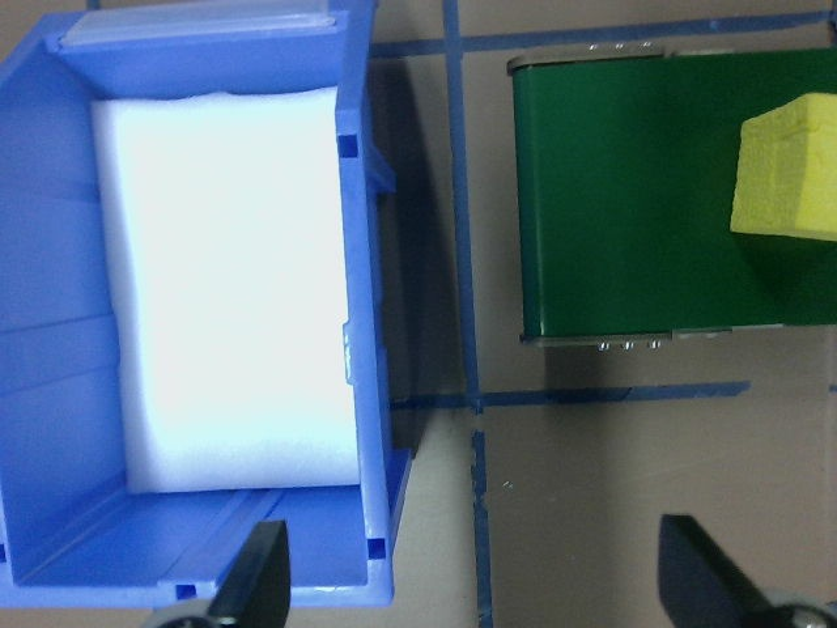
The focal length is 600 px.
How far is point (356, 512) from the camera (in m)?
0.364
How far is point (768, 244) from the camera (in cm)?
32.4
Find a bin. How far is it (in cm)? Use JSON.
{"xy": [83, 542], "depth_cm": 34.1}
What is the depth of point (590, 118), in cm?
32.4
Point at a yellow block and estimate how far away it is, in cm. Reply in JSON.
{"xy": [786, 189], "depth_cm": 28.1}
